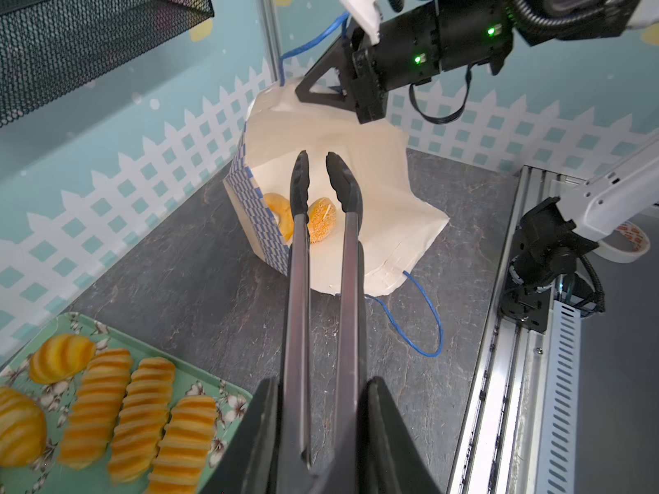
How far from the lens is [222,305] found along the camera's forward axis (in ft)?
1.708

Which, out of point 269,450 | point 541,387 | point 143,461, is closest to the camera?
point 269,450

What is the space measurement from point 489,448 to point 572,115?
61.6cm

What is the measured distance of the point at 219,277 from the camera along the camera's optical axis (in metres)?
0.555

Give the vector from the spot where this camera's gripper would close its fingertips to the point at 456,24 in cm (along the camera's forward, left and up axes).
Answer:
(13.7, -11.1, 22.5)

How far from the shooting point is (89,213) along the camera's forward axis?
548 mm

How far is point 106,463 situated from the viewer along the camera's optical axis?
359 mm

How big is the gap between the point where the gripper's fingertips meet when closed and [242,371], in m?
0.408

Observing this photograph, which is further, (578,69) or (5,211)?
(578,69)

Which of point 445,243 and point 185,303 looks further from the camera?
point 445,243

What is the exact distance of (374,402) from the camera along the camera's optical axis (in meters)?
0.080

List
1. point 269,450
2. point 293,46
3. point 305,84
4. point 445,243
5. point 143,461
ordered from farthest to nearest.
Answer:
point 293,46 → point 445,243 → point 143,461 → point 305,84 → point 269,450

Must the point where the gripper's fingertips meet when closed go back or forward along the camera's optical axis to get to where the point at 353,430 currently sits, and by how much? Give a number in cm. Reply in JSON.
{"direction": "back", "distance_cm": 2.0}

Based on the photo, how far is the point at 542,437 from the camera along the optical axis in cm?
38.6

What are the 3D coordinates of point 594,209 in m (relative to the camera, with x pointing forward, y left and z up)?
(0.372, -0.348, 0.046)

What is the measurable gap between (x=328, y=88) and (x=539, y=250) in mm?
380

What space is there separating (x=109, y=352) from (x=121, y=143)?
38.4 cm

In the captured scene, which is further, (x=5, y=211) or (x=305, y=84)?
(x=5, y=211)

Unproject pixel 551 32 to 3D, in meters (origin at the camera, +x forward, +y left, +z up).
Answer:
(0.214, -0.171, 0.155)

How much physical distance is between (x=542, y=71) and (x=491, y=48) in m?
0.459

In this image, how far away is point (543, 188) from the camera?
2.116 feet

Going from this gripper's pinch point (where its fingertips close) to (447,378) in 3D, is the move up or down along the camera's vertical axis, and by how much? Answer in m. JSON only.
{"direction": "down", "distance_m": 0.139}

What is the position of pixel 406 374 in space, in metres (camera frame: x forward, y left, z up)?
(0.439, -0.119, -0.185)

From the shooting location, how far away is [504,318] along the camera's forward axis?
0.482 meters

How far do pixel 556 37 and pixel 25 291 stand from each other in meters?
0.831

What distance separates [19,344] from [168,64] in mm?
603

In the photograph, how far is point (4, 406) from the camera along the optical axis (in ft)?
1.287
